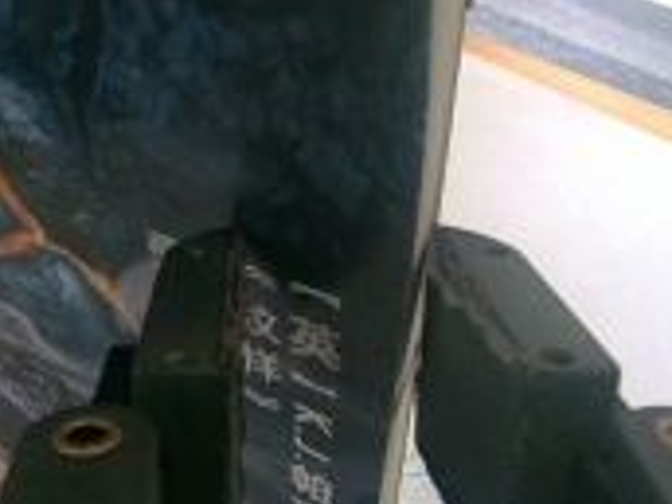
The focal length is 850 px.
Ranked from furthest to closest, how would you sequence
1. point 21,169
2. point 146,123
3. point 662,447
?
1. point 21,169
2. point 146,123
3. point 662,447

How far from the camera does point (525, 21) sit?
1.86 meters

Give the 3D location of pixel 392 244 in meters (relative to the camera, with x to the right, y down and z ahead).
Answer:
(0.006, -0.001, 0.092)

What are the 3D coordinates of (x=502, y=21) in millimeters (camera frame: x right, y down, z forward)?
(352, -496, 1862)

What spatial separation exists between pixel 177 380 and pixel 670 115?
45.4 cm

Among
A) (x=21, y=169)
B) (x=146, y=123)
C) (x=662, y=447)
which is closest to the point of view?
(x=662, y=447)

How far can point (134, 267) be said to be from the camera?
124 mm

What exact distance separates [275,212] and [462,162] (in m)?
0.32

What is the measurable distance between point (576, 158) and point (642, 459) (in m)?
0.36

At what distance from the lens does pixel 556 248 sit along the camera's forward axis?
36.6 centimetres

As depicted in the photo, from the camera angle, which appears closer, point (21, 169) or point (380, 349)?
point (380, 349)

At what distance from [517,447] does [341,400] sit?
0.04 meters

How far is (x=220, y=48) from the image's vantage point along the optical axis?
8.7 centimetres

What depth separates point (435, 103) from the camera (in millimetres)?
83

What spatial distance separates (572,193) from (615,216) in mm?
22

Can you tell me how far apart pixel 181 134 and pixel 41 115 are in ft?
0.08

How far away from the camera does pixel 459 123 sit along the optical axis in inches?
17.23

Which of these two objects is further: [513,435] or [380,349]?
[380,349]

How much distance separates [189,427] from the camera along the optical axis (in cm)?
7.4

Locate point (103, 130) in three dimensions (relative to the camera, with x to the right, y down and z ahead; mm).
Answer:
(-29, -15, 103)

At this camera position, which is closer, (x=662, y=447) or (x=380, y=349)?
(x=662, y=447)

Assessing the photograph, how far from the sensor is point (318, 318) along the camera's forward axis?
10.3 cm

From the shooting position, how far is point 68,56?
0.10 meters
